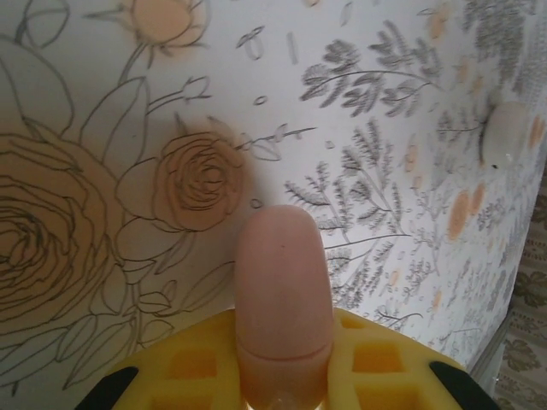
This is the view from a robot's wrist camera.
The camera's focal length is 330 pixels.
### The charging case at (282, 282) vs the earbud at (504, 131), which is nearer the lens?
The closer one is the charging case.

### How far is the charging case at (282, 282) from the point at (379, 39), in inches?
They're about 4.3 in apart.

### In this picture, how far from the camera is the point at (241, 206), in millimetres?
Its depth is about 98 mm.

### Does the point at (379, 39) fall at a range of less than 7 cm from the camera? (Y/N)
N

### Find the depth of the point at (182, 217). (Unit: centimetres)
8.5 cm, roughly.

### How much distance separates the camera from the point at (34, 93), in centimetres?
5.8 cm, roughly.

